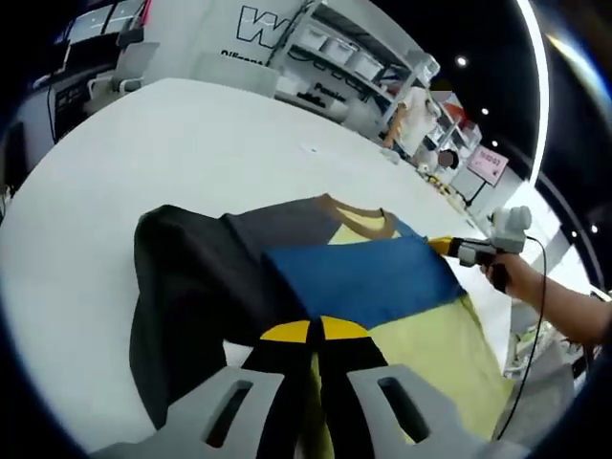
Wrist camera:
Tell me: the surface at column 376, row 331 or the white table at column 191, row 143, which is nearer the camera?
A: the white table at column 191, row 143
B: the surface at column 376, row 331
B: the surface at column 376, row 331
Guess how far the garment at column 364, row 277 is from the lens.
A: 18 cm
B: 10 cm
A: 18 cm
I want to know how far the surface at column 389, row 116 is from the camera.
A: 211 cm
B: 48 cm
C: 23 cm
D: 101 cm
A: 211 cm
Estimate the distance from the camera to the surface at column 323, row 290.
A: 32 cm
B: 68 cm
C: 144 cm
D: 15 cm
D: 15 cm
Taking depth into account, what's the distance between the surface at column 376, row 331 and the garment at column 364, row 277?
A: 10 cm
B: 5 cm
B: 5 cm
